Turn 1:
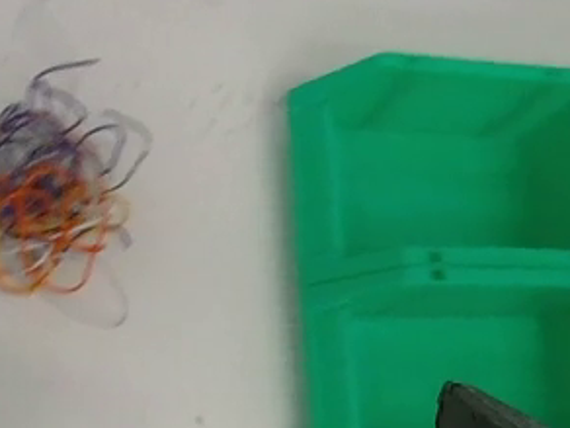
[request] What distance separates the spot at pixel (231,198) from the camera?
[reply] 47.0cm
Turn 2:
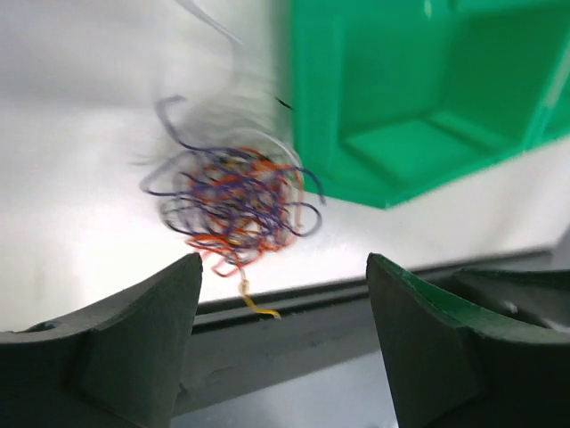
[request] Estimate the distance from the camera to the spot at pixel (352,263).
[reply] 38.9cm
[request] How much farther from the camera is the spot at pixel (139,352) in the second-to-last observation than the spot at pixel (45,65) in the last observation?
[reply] 25.3cm
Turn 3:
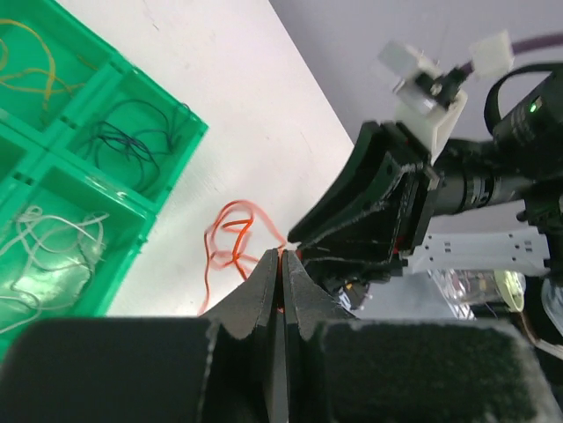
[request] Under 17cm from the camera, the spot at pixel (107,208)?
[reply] no
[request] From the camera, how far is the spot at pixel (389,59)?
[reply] 22.3cm
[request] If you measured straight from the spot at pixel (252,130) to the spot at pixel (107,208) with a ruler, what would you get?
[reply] 29.9cm
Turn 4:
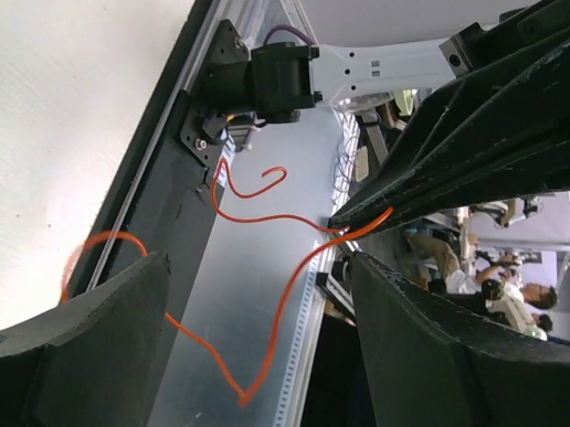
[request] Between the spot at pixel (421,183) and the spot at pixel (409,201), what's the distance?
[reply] 0.9cm
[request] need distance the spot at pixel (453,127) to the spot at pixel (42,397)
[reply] 17.9cm
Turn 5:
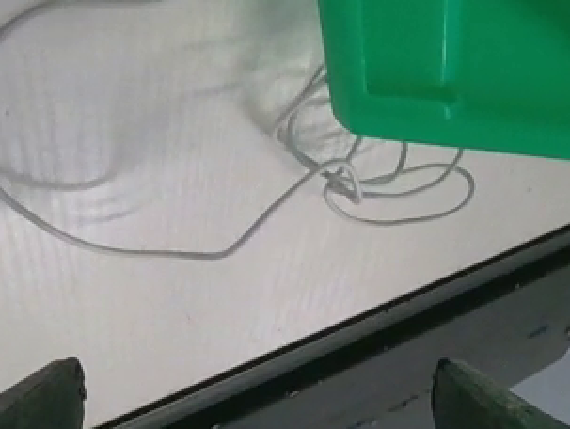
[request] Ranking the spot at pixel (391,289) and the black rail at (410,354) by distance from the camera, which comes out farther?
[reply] the black rail at (410,354)
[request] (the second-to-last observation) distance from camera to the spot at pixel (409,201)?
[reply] 17.8cm
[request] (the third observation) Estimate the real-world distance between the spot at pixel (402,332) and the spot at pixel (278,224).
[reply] 56.2cm
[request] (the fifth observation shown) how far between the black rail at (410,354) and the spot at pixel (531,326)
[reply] 11.7cm
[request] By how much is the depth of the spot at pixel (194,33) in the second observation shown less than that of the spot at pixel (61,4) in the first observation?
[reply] 29.0cm
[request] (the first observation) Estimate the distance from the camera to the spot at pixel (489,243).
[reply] 50.6cm
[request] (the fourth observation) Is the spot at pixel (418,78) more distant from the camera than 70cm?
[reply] no
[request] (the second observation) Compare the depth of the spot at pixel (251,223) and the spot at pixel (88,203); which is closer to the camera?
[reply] the spot at pixel (88,203)
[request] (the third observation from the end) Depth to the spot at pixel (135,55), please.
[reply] 48.5cm
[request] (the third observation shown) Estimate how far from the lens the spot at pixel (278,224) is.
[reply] 59.4cm
